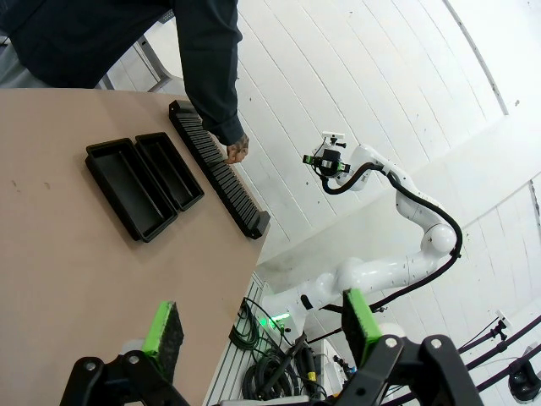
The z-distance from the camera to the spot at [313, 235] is 2.06 metres.
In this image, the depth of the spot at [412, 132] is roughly 1.81 metres.
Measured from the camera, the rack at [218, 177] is 0.89 metres away.
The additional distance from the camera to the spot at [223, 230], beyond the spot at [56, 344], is 0.53 metres.
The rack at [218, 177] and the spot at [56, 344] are 0.68 metres apart.
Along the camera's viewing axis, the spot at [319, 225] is 2.07 metres out.
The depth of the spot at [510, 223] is 1.77 metres.
